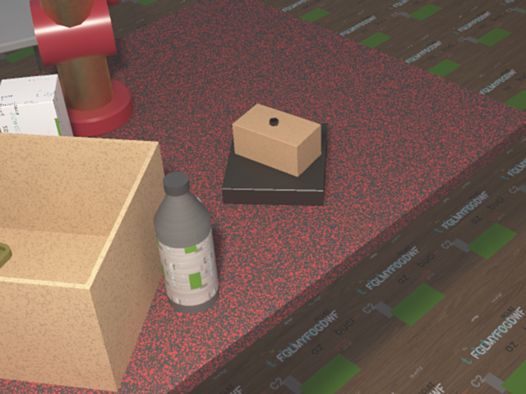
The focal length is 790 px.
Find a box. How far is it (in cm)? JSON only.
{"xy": [277, 141], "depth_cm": 114.6}
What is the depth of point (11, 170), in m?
1.075
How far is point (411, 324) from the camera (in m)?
2.016
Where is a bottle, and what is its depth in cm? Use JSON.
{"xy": [186, 247], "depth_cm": 93.4}
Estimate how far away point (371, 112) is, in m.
1.336
